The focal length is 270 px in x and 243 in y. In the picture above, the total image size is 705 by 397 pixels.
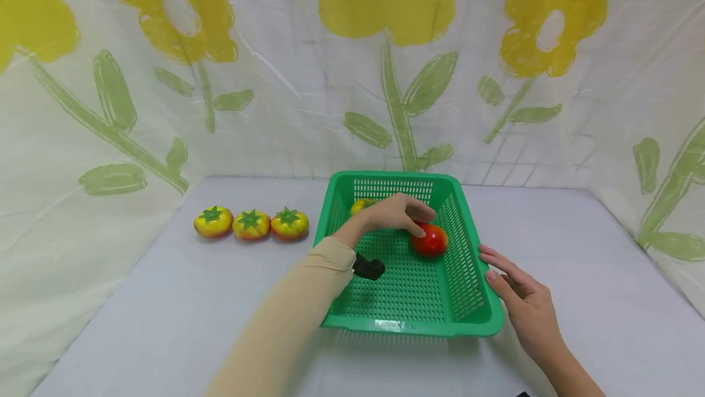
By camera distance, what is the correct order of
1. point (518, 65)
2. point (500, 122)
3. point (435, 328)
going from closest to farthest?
point (435, 328) → point (518, 65) → point (500, 122)

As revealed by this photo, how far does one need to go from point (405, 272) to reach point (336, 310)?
5.79 inches

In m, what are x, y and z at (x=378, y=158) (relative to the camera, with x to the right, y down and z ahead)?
(0.064, -0.106, 0.659)

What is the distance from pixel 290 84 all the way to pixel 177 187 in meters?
0.361

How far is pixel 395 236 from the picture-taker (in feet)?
1.877

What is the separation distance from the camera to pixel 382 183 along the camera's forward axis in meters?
0.582

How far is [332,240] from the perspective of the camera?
0.376 m

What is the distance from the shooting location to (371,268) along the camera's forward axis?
1.327 ft

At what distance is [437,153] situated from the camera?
2.060ft

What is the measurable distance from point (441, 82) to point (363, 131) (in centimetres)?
18.9

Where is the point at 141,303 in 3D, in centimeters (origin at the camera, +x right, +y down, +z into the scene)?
(-39.2, 21.6, 51.6)

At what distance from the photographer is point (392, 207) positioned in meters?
0.451

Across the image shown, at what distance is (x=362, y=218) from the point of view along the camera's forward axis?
419mm

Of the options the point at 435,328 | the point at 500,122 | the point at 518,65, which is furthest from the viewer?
the point at 500,122

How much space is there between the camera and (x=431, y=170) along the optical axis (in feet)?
2.193

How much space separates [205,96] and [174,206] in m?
0.282

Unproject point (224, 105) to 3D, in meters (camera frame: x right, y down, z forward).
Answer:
(-0.267, -0.215, 0.572)

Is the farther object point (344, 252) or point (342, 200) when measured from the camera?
point (342, 200)

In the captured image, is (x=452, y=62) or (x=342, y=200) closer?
(x=452, y=62)

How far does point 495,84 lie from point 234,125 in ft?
1.781

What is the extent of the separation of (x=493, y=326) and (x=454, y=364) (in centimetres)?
10.8

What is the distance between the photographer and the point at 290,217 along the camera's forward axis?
54.7 centimetres

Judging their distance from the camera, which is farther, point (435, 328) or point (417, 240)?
point (417, 240)
